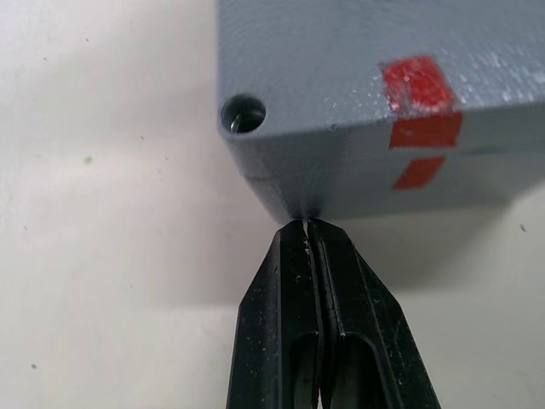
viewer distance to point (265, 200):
8 centimetres
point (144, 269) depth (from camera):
11 centimetres
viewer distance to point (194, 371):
10 centimetres
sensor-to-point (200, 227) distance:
11 centimetres
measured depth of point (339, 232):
8 centimetres
